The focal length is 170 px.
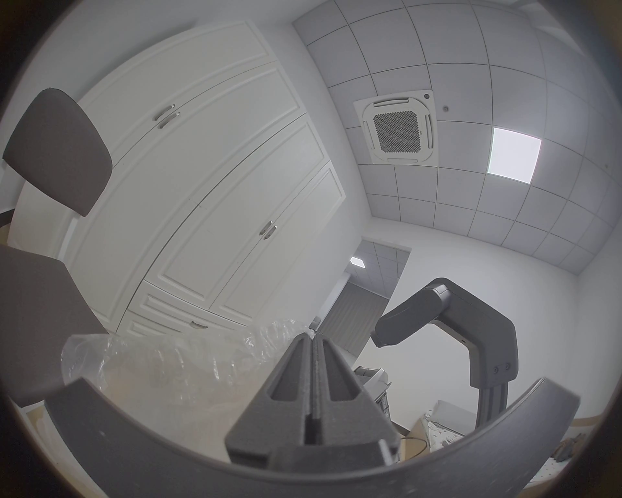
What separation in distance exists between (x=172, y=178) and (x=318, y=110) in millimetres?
1772

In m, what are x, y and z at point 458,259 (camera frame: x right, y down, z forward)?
(2.137, 0.134, 1.925)

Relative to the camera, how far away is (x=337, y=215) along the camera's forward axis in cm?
228.9

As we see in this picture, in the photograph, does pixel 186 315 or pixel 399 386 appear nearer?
pixel 186 315

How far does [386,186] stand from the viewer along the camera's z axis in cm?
235.3

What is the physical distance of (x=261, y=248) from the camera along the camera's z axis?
100.6 centimetres

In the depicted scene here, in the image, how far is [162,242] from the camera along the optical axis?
60.5 centimetres

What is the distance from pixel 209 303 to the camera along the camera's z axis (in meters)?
0.843

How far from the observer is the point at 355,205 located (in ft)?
8.530

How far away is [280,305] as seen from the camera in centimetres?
201.5

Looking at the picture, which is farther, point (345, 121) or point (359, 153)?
point (359, 153)

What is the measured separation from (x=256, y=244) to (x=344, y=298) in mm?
6745

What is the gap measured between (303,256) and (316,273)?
3.671 ft

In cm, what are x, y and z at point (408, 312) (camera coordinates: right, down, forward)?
(10.7, 6.7, 15.9)

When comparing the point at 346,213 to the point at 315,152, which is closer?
the point at 315,152

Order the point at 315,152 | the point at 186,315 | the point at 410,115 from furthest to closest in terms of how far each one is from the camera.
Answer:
the point at 410,115 → the point at 315,152 → the point at 186,315

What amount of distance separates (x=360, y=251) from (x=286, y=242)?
12.414ft

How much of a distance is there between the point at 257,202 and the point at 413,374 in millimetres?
2446

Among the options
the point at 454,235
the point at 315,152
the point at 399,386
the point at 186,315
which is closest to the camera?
the point at 186,315

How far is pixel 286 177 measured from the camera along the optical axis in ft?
3.231

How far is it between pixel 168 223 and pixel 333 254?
2.161 m

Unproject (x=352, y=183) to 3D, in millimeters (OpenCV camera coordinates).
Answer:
(648, -1006, 2384)

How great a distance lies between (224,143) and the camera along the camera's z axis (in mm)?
669
